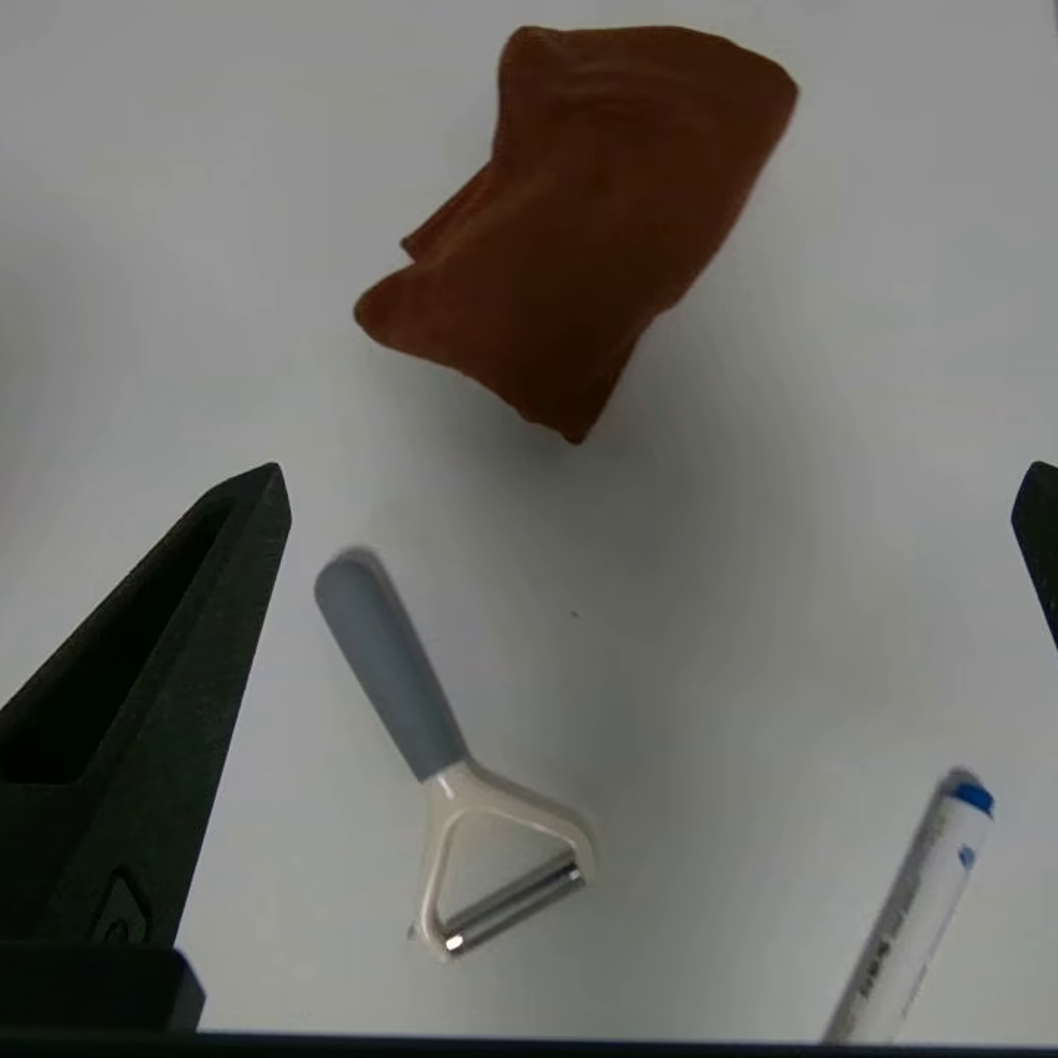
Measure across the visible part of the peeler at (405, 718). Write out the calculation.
Physical size: about 14.2 cm
Edge pixels: (321, 572), (521, 919)
Size in pixels = sqrt((521 - 321)^2 + (919 - 572)^2) = 401 px
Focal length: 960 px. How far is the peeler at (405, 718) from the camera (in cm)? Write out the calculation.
Distance from the camera = focal length * physical size / size in pixels = 960 * 14.2 / 401 = 34.0 cm
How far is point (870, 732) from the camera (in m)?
0.343
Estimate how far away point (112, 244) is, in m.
0.404
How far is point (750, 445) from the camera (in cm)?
37.2
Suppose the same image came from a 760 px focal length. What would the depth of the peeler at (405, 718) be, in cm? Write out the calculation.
Distance from the camera = focal length * physical size / size in pixels = 760 * 14.2 / 401 = 26.9 cm
